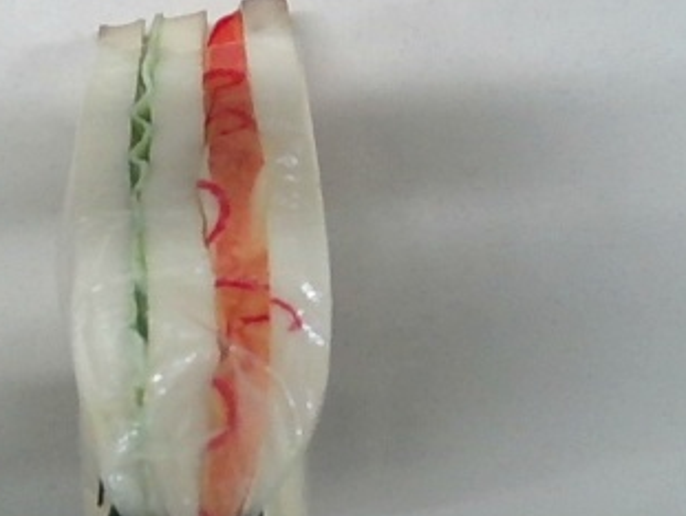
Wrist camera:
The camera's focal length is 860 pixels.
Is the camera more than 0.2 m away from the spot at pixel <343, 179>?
Yes
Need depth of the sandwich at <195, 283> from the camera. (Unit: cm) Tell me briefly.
The camera sees the sandwich at <195, 283> at a depth of 15 cm.
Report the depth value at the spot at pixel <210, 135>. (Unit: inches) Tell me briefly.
From the lens, the spot at pixel <210, 135> is about 7 in away.
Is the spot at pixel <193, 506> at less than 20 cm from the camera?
Yes
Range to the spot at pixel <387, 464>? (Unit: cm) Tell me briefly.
The spot at pixel <387, 464> lies at roughly 28 cm from the camera.
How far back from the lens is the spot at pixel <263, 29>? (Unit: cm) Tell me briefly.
Measured from the camera, the spot at pixel <263, 29> is 19 cm away.
